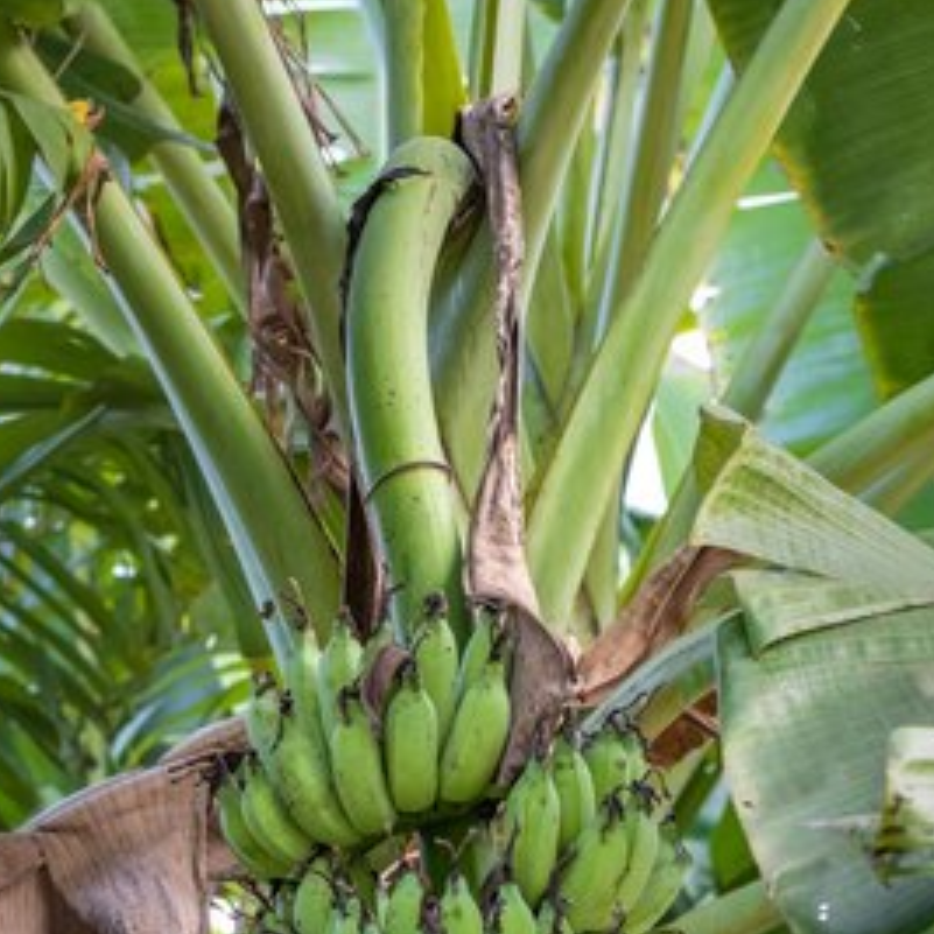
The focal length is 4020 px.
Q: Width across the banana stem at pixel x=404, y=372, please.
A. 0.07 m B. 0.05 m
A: A. 0.07 m
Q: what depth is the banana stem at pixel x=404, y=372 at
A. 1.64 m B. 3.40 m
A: B. 3.40 m
